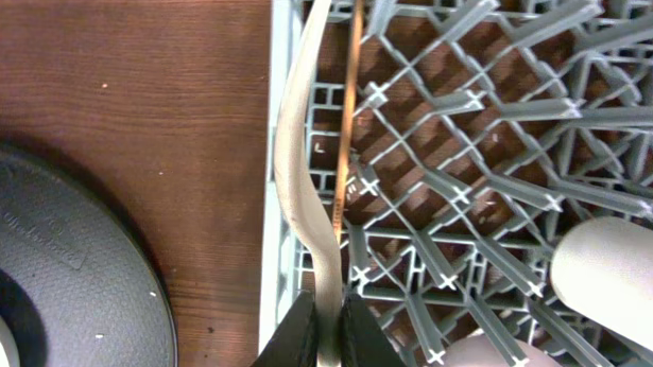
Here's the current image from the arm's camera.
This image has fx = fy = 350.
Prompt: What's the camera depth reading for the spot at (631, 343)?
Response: Approximately 27.2cm

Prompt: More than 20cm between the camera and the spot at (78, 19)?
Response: Yes

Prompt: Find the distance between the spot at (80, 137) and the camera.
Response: Approximately 30.3cm

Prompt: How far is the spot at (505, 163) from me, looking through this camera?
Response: Approximately 27.7cm

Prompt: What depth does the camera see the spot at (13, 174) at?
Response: Approximately 30.5cm

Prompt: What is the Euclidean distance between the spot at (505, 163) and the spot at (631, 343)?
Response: Approximately 17.4cm

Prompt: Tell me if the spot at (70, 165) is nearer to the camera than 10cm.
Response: No

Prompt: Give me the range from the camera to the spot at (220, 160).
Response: Approximately 30.2cm

